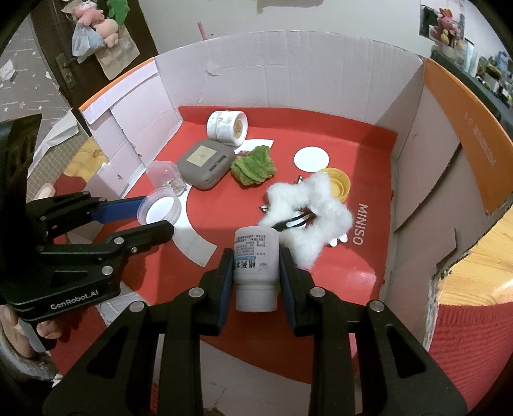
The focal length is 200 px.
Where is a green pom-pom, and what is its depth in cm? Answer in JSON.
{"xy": [253, 168], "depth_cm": 15.1}
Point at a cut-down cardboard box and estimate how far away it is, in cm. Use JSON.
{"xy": [294, 65], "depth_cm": 13.7}
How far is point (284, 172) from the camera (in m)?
0.171
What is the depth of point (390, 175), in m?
0.145
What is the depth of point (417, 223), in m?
0.094
